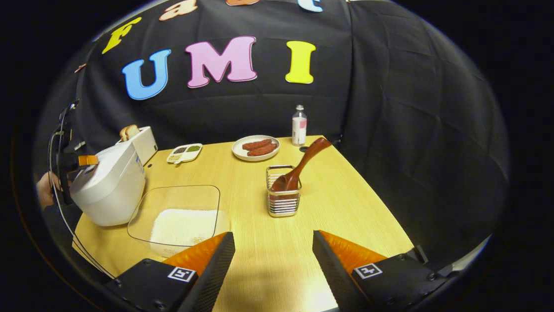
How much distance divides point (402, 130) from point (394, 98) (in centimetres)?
19.4

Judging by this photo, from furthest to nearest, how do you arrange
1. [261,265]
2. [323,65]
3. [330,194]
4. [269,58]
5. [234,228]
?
[323,65]
[269,58]
[330,194]
[234,228]
[261,265]

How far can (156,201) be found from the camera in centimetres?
38.2

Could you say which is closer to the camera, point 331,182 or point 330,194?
point 330,194

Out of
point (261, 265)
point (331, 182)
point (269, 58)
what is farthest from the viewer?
point (269, 58)

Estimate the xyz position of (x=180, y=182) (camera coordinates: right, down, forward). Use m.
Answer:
(-0.337, 0.101, 0.476)

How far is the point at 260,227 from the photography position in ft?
1.062

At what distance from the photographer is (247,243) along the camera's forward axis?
282mm

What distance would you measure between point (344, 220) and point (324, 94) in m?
0.808

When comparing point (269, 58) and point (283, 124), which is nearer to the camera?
point (269, 58)

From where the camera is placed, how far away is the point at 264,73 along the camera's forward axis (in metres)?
0.722

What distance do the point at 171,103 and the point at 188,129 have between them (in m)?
0.200

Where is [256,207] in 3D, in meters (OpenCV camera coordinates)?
(-0.053, 0.148, 0.386)

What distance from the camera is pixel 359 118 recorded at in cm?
87.7

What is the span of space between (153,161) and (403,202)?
1289mm

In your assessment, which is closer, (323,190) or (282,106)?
(323,190)

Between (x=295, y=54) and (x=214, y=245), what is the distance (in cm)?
93.6

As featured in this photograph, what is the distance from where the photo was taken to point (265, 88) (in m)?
0.770

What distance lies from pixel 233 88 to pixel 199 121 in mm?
268

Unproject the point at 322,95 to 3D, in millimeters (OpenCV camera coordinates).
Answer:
(275, -410, 870)

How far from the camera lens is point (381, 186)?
2.472 feet

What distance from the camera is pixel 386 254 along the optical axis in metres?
0.217

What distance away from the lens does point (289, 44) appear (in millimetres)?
656
